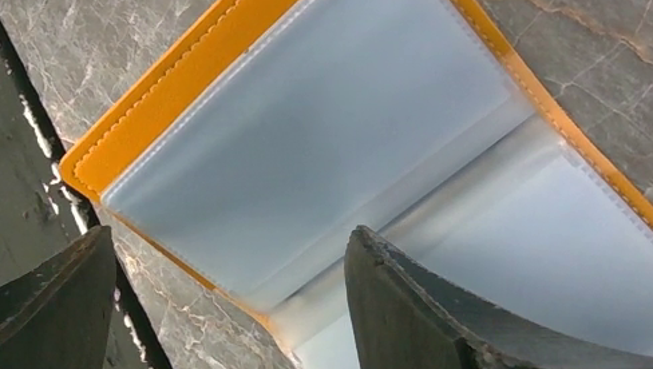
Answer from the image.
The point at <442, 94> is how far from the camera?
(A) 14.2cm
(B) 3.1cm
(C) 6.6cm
(A)
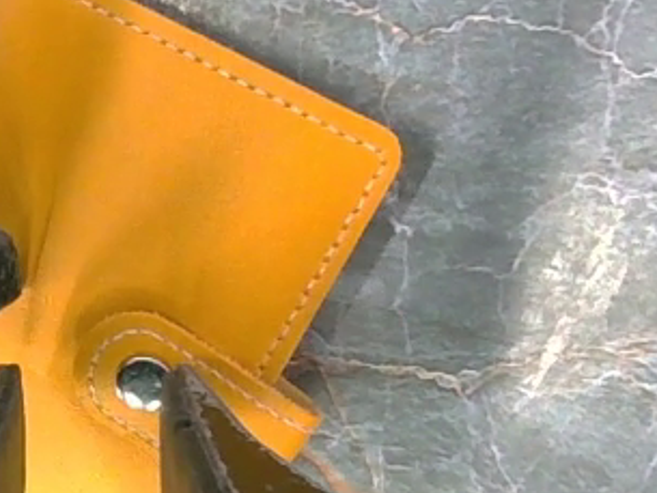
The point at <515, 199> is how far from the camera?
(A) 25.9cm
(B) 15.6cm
(B)
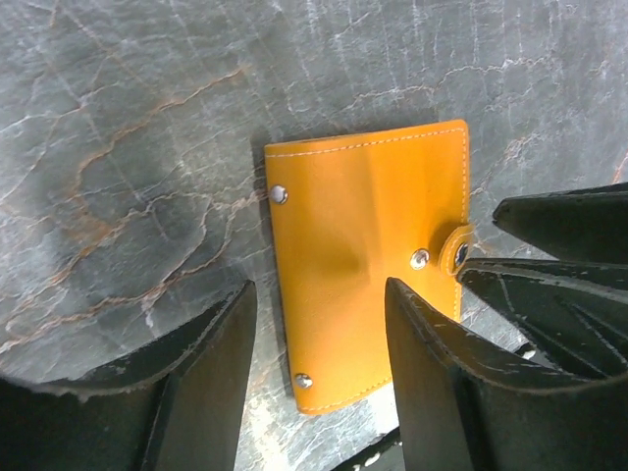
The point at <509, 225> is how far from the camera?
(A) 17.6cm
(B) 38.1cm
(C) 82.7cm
(A)
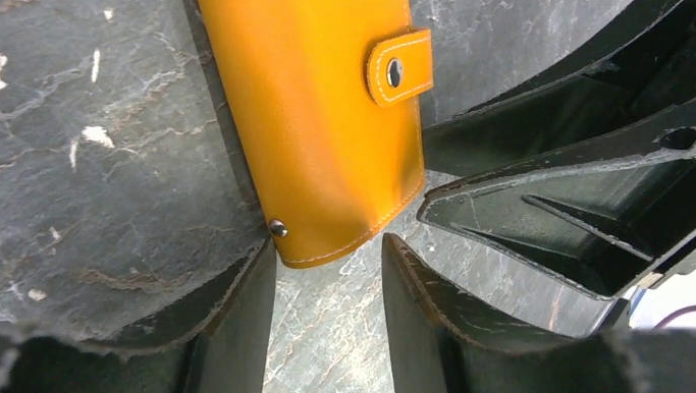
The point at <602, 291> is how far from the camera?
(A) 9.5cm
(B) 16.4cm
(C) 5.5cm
(B)
